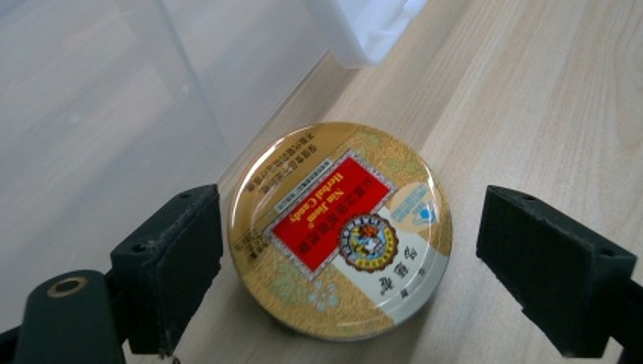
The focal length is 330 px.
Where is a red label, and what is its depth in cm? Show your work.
Location: (351, 191)
Edge pixels: (291, 252), (371, 175)
Apparent span = √((371 - 291)² + (252 - 175)²) = 111 px
Physical span ≈ 3.6 cm
Depth = focal length · physical span / apparent span = 330 · 3.6 / 111 = 10.7 cm
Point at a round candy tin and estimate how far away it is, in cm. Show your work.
Location: (340, 226)
Edge pixels: (263, 153), (419, 309)
Apparent span = √((419 - 263)² + (309 - 153)²) = 221 px
Physical span ≈ 6.9 cm
Depth = focal length · physical span / apparent span = 330 · 6.9 / 221 = 10.3 cm
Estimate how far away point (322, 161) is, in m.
0.11
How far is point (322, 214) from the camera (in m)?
0.10
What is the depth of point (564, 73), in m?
0.16
